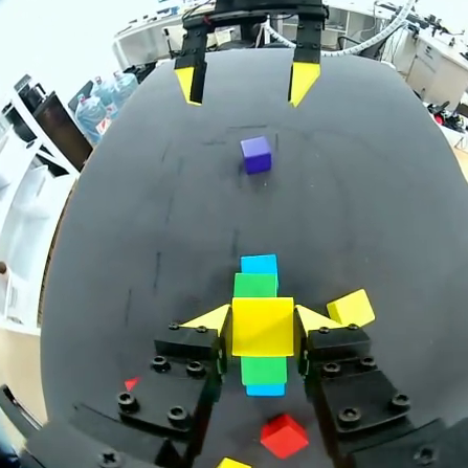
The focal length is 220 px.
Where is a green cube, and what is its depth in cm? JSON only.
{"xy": [258, 371], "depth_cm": 12.4}
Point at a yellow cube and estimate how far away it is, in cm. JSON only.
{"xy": [263, 324], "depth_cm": 10.3}
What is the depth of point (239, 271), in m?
0.215
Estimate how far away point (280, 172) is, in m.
0.266
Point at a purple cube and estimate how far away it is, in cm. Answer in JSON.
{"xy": [255, 149], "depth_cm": 24.3}
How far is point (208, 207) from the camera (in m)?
0.248
